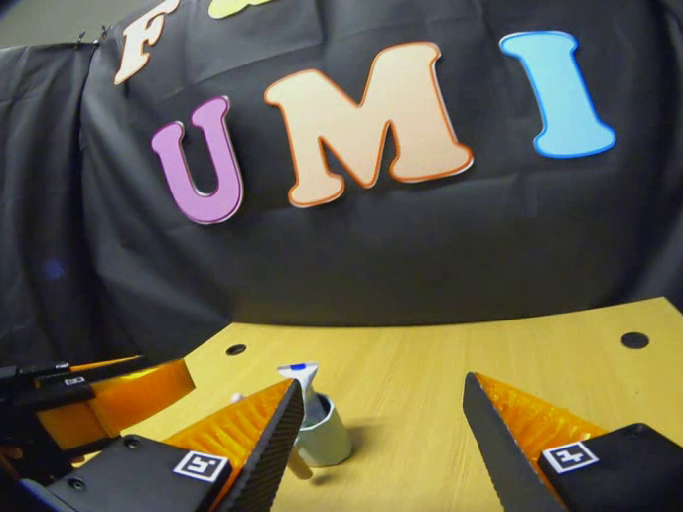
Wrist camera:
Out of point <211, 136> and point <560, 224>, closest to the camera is point <560, 224>.
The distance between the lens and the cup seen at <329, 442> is 32.8 centimetres.
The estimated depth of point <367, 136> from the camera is 55.2 centimetres.
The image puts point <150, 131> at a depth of 62.0 centimetres.
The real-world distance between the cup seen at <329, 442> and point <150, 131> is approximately 80.3 centimetres.
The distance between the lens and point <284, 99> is 56.3 centimetres.
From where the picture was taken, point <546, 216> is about 49.0 centimetres away.
